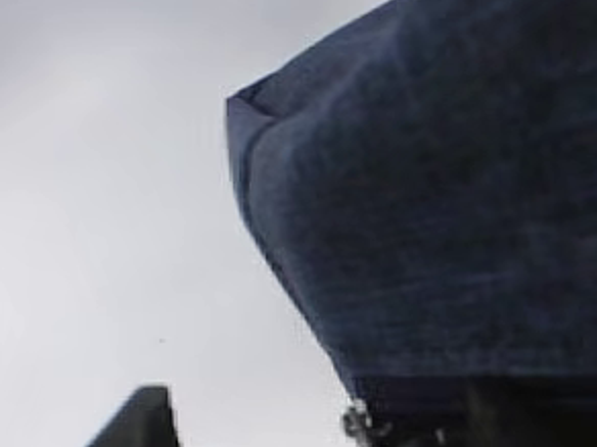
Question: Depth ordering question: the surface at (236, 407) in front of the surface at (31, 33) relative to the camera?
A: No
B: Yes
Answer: B

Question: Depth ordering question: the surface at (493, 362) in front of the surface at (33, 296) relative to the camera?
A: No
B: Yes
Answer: B

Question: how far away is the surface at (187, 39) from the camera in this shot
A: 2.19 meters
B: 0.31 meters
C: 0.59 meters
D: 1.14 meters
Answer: B

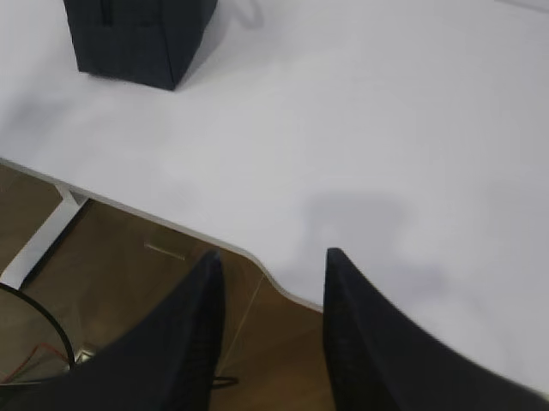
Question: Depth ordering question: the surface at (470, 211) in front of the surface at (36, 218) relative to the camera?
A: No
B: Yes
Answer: B

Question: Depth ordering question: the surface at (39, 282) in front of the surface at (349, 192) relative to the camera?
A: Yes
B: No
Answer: B

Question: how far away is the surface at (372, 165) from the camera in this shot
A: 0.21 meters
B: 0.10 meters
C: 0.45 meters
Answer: C

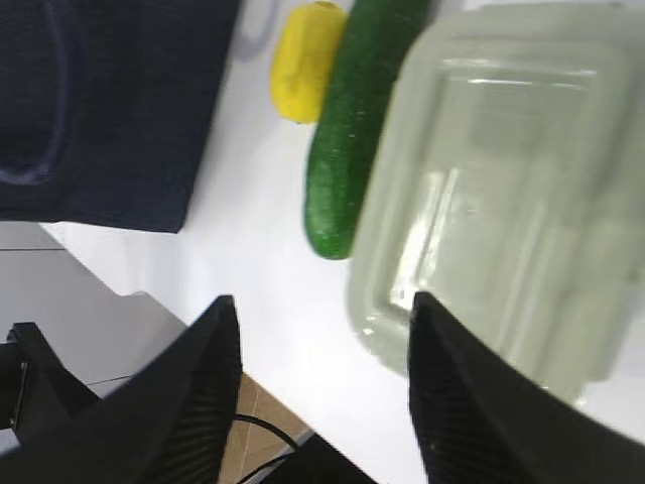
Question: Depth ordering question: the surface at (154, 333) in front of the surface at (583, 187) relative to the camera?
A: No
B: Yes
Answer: A

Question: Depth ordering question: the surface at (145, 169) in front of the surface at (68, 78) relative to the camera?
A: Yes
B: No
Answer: B

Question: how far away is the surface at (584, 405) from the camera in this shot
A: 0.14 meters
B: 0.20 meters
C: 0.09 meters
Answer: B

